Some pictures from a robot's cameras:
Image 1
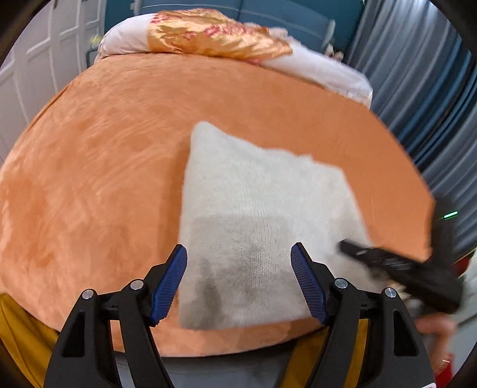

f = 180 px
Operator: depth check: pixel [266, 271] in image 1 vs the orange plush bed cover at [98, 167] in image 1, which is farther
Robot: The orange plush bed cover at [98, 167] in image 1
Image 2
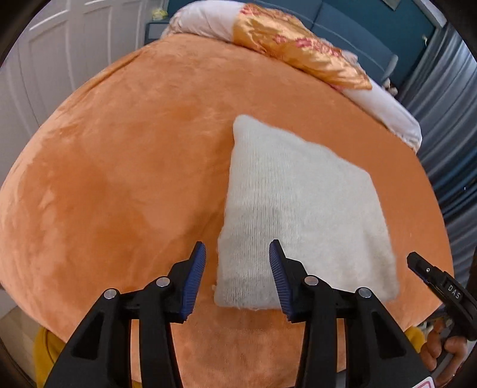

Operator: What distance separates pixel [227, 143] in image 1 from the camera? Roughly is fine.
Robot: About 250mm
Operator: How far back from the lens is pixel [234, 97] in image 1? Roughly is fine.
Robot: About 455mm
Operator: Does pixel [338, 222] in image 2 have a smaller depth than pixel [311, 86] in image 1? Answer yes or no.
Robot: Yes
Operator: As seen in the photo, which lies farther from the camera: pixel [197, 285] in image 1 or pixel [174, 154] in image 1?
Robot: Pixel [174, 154] in image 1
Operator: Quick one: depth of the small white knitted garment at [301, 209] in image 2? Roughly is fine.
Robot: About 173mm
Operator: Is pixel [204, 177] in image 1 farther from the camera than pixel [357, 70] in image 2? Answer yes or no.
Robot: No
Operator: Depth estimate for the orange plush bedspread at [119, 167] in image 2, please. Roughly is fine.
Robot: About 201mm
